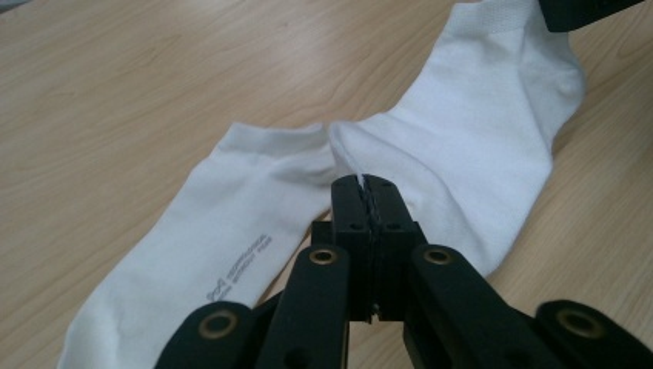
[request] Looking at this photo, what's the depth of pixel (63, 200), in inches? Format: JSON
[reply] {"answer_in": 8.4}
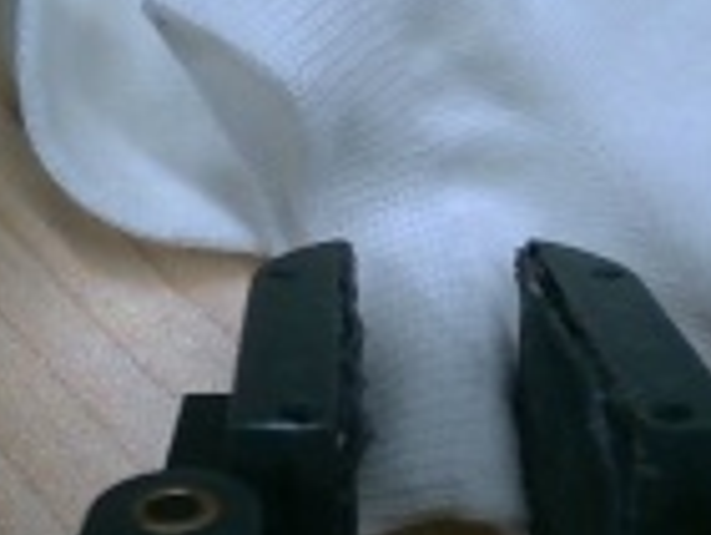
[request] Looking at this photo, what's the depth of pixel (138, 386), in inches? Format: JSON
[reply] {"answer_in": 4.5}
